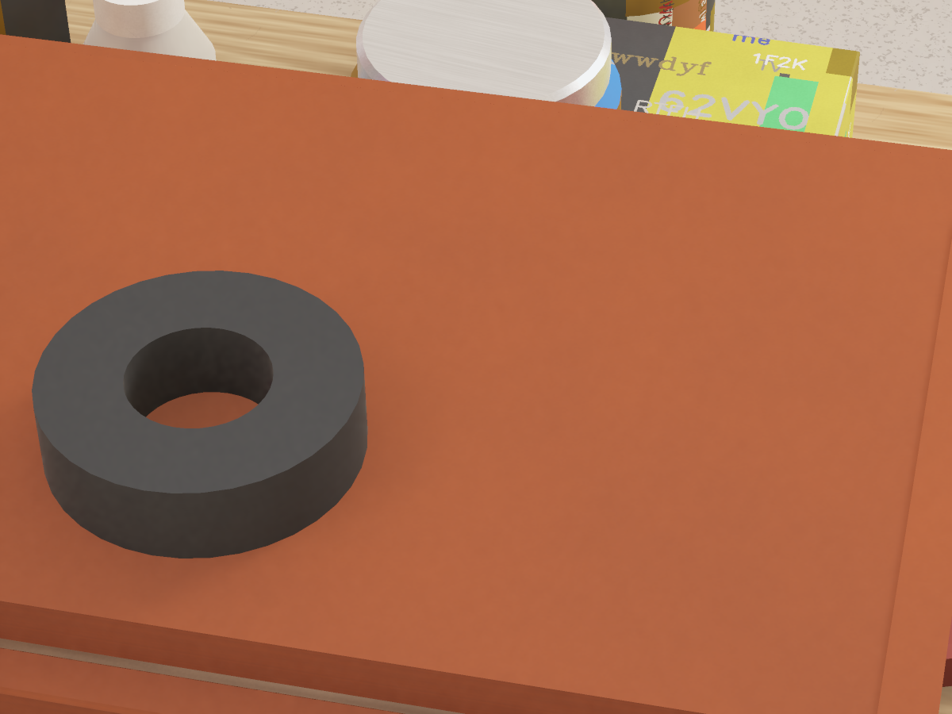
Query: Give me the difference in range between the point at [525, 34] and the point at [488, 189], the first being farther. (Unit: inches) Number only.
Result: 6.3
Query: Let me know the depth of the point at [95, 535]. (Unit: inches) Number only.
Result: 22.8
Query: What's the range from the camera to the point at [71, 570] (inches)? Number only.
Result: 22.5
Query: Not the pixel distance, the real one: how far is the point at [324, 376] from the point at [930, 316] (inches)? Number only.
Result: 5.6
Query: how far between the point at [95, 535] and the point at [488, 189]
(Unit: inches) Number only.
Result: 5.6
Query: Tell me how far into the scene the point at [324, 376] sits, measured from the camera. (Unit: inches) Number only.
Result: 23.1
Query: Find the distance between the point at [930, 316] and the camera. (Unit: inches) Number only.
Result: 24.7
